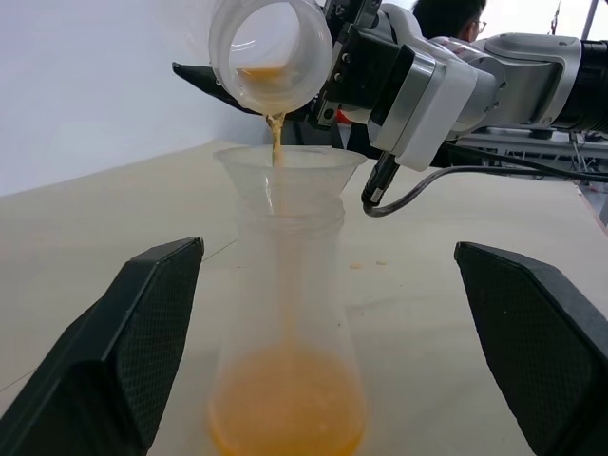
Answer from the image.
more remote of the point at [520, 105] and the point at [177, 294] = the point at [520, 105]
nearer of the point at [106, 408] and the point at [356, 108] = the point at [106, 408]
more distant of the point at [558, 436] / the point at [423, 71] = the point at [423, 71]
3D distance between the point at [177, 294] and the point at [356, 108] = 13.8 centimeters
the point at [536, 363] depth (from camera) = 6.8 centimeters
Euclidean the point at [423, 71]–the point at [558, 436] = 13.6 centimeters
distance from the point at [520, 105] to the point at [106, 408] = 26.8 centimeters
